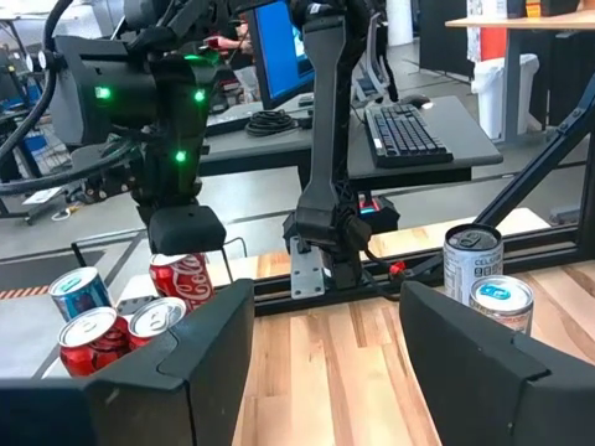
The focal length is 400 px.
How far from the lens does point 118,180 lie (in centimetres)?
34.3

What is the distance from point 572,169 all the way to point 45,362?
341.9cm

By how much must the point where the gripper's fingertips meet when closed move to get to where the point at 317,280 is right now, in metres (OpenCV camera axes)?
(0.023, 0.069, 0.515)

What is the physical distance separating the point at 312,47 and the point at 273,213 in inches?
96.24

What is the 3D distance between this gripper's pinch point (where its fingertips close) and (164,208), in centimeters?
28.6

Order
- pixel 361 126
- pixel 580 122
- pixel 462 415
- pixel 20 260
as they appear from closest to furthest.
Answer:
pixel 462 415 < pixel 580 122 < pixel 361 126 < pixel 20 260

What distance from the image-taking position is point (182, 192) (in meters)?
0.386

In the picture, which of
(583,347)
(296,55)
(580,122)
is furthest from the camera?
(296,55)

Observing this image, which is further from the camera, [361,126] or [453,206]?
[453,206]

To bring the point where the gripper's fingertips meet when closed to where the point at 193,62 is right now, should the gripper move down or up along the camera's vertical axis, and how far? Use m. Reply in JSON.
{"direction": "up", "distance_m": 0.156}

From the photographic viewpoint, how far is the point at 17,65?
357.4 cm

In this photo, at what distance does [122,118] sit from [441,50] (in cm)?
530.8

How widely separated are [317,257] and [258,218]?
225.7 centimetres

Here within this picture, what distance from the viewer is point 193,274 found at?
460 mm

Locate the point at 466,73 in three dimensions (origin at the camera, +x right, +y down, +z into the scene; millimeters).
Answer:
(1968, -1741, 4703)

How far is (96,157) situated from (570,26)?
2.245 meters

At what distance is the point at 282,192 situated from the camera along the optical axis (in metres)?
3.266

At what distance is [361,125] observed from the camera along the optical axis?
1.170 m

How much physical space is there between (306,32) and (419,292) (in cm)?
47.7

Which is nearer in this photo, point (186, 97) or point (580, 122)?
point (186, 97)

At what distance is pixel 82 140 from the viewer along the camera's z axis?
293 mm

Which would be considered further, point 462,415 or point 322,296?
point 322,296

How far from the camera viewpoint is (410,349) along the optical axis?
9.7cm

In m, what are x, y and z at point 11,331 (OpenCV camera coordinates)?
(-1.608, 0.610, 2.205)

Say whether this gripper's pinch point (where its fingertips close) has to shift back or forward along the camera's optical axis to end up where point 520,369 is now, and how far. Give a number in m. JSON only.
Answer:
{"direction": "back", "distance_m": 0.049}

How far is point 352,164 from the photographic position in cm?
91.7

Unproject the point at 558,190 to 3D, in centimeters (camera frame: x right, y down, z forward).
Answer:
(165.7, -20.9, 256.3)
